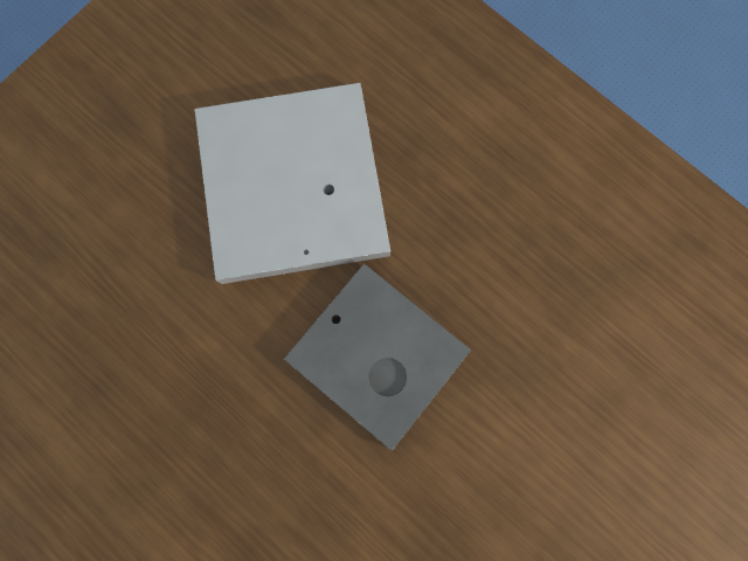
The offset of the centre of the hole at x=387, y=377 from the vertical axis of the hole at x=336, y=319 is 0.066 m.
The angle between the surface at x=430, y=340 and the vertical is 90 degrees.
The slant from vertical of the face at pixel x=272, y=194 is 90 degrees.
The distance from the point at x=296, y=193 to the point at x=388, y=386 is 0.186 m.
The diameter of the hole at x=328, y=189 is 0.010 m.
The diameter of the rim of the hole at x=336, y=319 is 0.008 m.
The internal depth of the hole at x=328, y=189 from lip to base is 0.019 m.
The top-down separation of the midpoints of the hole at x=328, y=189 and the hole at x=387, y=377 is 0.171 m.
